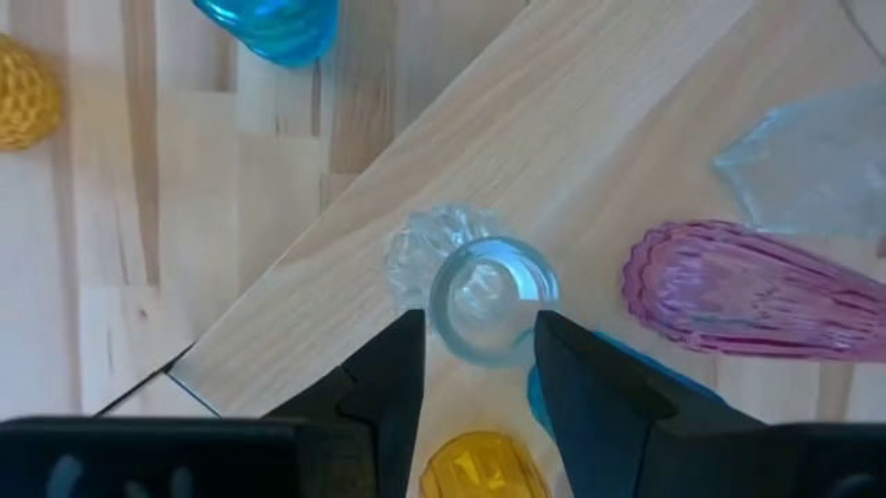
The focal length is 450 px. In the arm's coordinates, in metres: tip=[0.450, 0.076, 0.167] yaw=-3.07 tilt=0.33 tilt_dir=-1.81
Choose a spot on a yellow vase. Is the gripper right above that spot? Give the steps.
Yellow vase: pixel (29, 85)
Where the gripper would land: (473, 316)
Offset right in the picture ≈ -0.206 m
Offset up in the picture ≈ 0.099 m
Picture right, in the arm's axes = (cos(yaw), sin(yaw)) = (cos(-3.07), sin(-3.07)) = (-0.997, -0.072)
Picture up, in the arm's axes = (-sin(yaw), cos(yaw)) = (0.072, -0.997)
Move = offset right * picture right + offset up * picture up = -0.206 * (-0.997, -0.072) + 0.099 * (0.072, -0.997) = (0.213, -0.084) m
New position = tip + move = (0.450, 0.076) + (0.213, -0.084) = (0.663, -0.008) m
Length of the move = sqrt(0.213^2 + (-0.084)^2) = 0.229 m
Lined up (within 0.02 m)? 0.229 >= 0.02, so no
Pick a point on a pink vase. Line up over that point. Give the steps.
Pink vase: pixel (727, 289)
Where the gripper would land: (473, 316)
Offset right in the picture ≈ 0.120 m
Offset up in the picture ≈ -0.001 m
Picture right, in the arm's axes = (cos(yaw), sin(yaw)) = (cos(-3.07), sin(-3.07)) = (-0.997, -0.072)
Picture up, in the arm's axes = (-sin(yaw), cos(yaw)) = (0.072, -0.997)
Move = offset right * picture right + offset up * picture up = 0.120 * (-0.997, -0.072) + (-0.001) * (0.072, -0.997) = (-0.120, -0.008) m
New position = tip + move = (0.450, 0.076) + (-0.120, -0.008) = (0.330, 0.068) m
Length of the move = sqrt((-0.120)^2 + (-0.008)^2) = 0.120 m
Lined up before the move (within 0.02 m)? 0.120 >= 0.02, so no
